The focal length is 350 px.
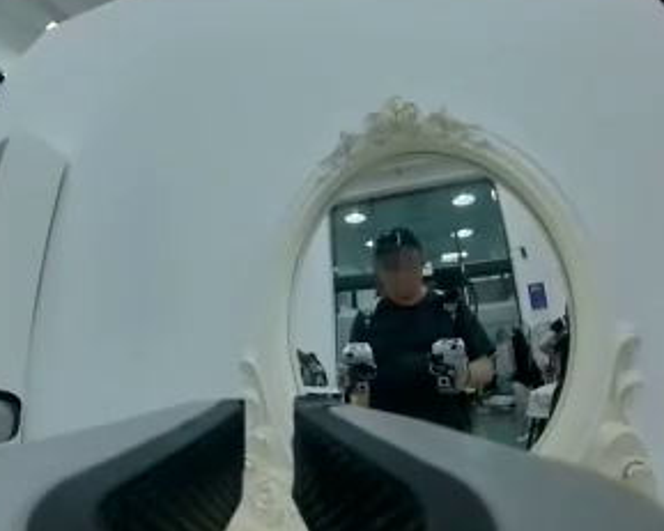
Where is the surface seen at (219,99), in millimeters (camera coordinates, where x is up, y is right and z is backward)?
(442, -294, -825)

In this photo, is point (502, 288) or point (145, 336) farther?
point (145, 336)

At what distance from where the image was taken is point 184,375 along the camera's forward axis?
2.193ft

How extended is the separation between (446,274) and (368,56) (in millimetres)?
499

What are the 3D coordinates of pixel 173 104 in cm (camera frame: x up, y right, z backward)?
(48.2, -46.9, -89.6)

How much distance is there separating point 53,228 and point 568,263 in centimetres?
144.1

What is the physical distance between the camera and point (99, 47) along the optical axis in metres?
1.296

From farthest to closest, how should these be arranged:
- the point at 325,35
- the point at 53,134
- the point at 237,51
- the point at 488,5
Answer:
the point at 53,134 → the point at 237,51 → the point at 325,35 → the point at 488,5

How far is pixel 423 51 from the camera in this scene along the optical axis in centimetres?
64.3

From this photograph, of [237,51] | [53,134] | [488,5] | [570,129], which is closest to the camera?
[570,129]

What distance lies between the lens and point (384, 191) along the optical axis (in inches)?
24.63

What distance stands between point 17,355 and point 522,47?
5.330 ft

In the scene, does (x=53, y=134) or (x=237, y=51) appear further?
(x=53, y=134)

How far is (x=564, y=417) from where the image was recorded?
0.453 m

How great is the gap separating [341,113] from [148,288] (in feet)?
1.970

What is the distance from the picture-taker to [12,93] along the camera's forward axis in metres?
1.841

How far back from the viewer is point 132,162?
901mm

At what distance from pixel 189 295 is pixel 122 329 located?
9.23 inches

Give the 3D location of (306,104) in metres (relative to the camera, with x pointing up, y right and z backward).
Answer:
(0.356, -0.049, -0.717)

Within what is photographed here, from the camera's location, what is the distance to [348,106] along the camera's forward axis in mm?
677

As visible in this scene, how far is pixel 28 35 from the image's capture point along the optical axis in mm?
3317

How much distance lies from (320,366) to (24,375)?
1.051 m

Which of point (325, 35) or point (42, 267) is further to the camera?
point (42, 267)
